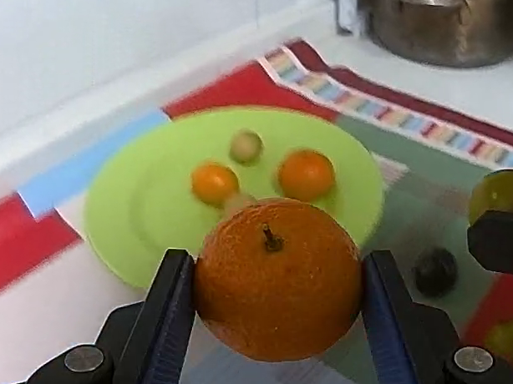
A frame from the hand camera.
Can I get the width of the orange located at column 276, row 272? Measure in metres. Just the number. Answer: 0.036
how far away is the orange located at column 276, row 272 from the camera in this shot
Measure in metres. Just the number. Answer: 0.101
How much distance lies between the green fruit located at column 508, row 189 and the orange located at column 276, row 272, point to point? Measure in metres. Just the number. Answer: 0.086
Work out how far the green fruit located at column 508, row 189 is from the camera's viewpoint. Measure in metres. Just the number. Answer: 0.147
